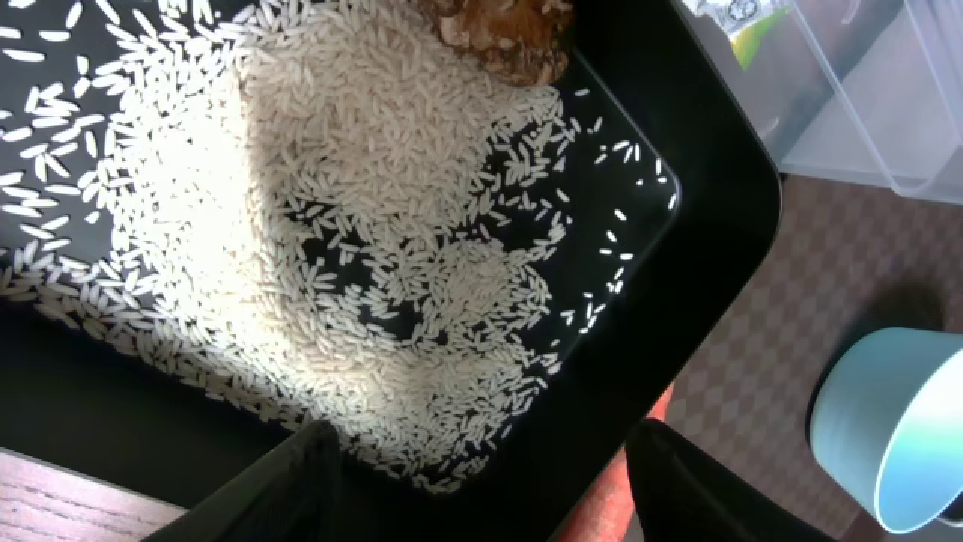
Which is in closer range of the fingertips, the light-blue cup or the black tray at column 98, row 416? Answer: The black tray
